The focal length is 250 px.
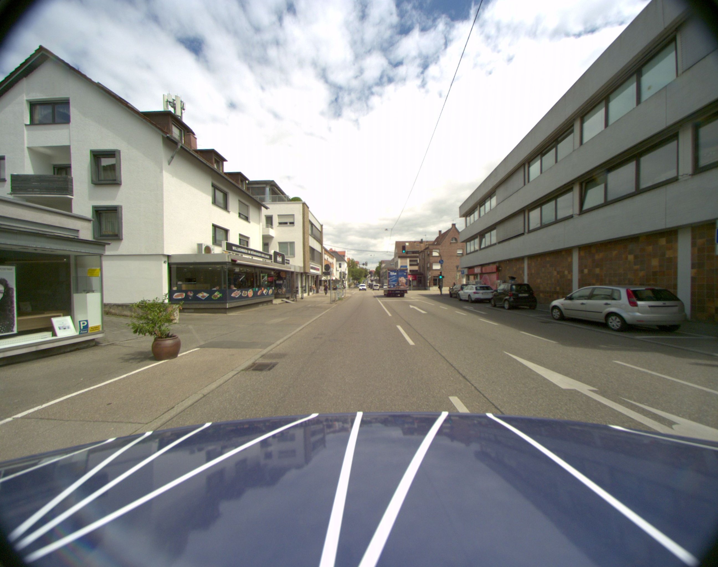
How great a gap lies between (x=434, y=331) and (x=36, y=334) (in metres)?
9.97

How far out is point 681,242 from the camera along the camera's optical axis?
9116mm

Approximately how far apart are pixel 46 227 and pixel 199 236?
32.4 feet

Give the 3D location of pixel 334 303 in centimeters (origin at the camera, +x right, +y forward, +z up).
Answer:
(-218, 2121, -147)

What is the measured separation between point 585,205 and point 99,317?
68.9 feet

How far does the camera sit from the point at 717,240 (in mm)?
6645

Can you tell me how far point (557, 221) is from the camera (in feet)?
52.6

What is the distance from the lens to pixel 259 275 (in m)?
19.3

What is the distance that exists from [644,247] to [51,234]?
19.4 meters

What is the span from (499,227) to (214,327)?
2484 cm

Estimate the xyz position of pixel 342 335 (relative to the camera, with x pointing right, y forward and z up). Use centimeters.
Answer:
(-58, 831, -164)

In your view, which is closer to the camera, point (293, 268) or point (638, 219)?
point (638, 219)

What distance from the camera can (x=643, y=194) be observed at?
10593 mm

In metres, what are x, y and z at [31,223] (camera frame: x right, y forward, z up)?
(-6.94, 5.33, 1.33)

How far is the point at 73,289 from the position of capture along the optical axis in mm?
6041

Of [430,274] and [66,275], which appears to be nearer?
[66,275]

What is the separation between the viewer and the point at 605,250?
12.4 meters

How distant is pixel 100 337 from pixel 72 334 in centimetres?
46

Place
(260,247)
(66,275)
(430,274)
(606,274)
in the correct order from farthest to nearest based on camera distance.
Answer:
(430,274) > (260,247) > (606,274) > (66,275)

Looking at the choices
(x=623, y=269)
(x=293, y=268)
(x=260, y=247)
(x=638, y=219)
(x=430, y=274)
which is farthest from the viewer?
(x=430, y=274)

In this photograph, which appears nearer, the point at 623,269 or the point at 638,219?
the point at 638,219

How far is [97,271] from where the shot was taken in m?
5.99

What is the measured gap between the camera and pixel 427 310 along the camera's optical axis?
15.3 meters
